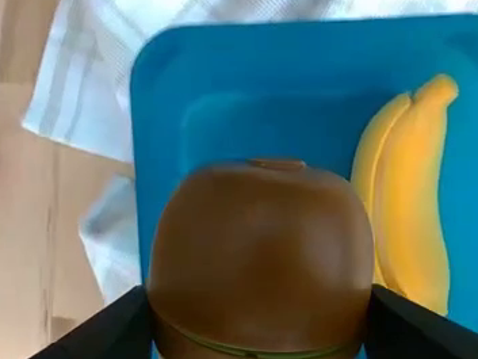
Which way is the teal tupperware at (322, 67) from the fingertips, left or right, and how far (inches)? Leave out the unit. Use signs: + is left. -1.2
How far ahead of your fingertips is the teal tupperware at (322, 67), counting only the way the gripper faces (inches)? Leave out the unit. 3.6
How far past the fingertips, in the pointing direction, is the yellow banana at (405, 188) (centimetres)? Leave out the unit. 7.3
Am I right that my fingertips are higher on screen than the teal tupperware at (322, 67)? no
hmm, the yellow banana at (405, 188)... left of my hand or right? right
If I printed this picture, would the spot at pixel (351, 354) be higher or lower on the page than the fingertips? lower
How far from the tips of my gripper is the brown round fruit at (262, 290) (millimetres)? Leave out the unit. 26
